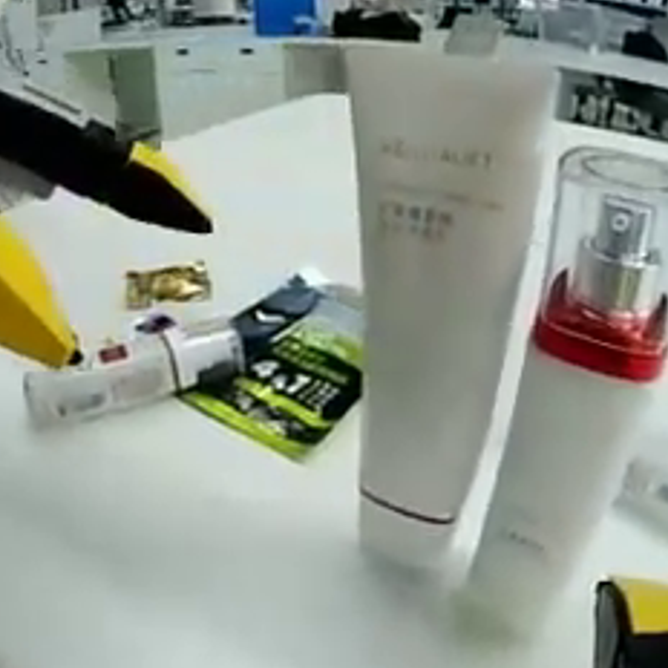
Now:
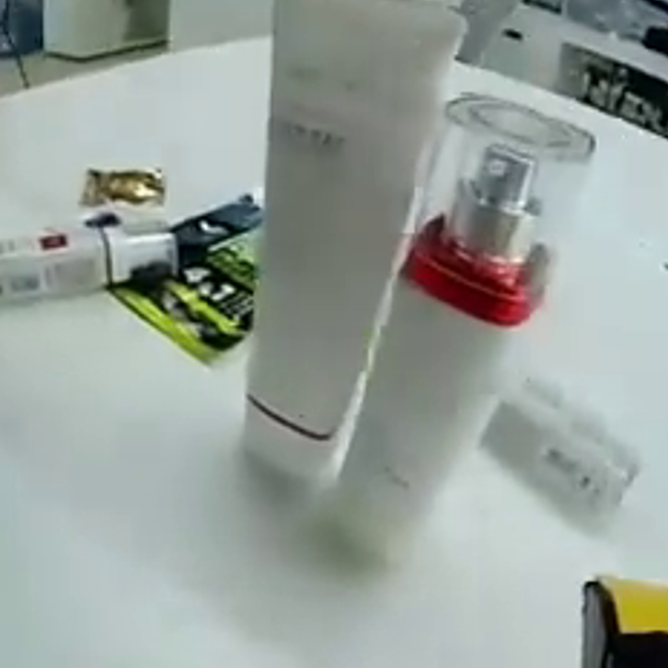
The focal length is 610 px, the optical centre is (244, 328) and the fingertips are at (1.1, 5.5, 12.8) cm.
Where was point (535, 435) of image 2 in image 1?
[645, 474]
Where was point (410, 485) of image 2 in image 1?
[548, 557]
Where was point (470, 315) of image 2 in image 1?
[605, 375]
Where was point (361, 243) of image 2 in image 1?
[475, 317]
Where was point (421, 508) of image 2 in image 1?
[561, 579]
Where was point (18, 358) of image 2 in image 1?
[94, 480]
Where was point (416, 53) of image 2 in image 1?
[511, 114]
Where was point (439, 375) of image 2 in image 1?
[573, 441]
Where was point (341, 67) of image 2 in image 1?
[435, 139]
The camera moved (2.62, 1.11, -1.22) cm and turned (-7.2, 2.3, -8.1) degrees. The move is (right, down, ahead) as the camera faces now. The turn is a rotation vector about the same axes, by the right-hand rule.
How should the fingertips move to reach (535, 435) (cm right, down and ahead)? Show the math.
Same point in image 1: (645, 474)
Lens distortion: too large to triangulate
Depth ≈ 25.4 cm
Right of the camera ≈ 13.3 cm
Down from the camera ≈ 4.9 cm
Offset = (right, down, depth) − fingertips = (13.3, 4.9, 25.4) − (1.1, 5.5, 12.8) = (12.2, -0.6, 12.6) cm
Between the fingers? no
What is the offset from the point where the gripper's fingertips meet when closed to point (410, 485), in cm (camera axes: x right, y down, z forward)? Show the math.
Same point in image 1: (548, 557)
Lens distortion: too large to triangulate
Depth ≈ 18.9 cm
Right of the camera ≈ 5.4 cm
Down from the camera ≈ 5.1 cm
Offset = (right, down, depth) − fingertips = (5.4, 5.1, 18.9) − (1.1, 5.5, 12.8) = (4.3, -0.4, 6.1) cm
Between the fingers? no
